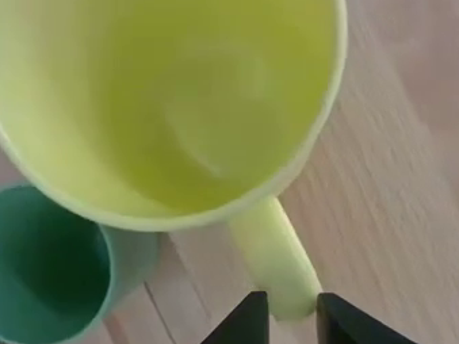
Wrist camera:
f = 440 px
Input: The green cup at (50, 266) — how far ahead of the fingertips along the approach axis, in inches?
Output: 6.9 in
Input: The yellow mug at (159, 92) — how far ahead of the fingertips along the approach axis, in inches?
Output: 2.3 in
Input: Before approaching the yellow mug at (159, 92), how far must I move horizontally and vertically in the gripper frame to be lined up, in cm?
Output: 4.5 cm left, then 4.9 cm up
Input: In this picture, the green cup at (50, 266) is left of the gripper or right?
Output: left
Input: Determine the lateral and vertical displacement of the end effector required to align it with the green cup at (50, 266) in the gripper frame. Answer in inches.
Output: 6.0 in left, then 2.6 in down
